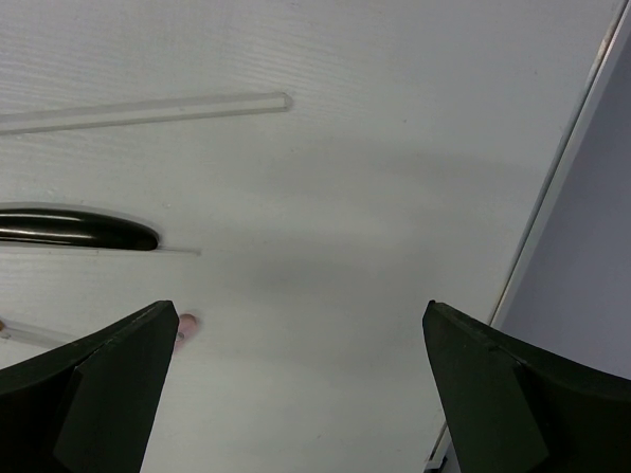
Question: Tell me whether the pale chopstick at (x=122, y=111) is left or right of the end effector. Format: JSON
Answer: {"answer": "left"}

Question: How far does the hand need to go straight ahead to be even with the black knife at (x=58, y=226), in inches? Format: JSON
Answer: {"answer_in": 2}

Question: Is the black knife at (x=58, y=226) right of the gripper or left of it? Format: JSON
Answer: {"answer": "left"}

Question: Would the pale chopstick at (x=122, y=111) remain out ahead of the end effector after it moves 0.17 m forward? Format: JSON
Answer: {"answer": false}

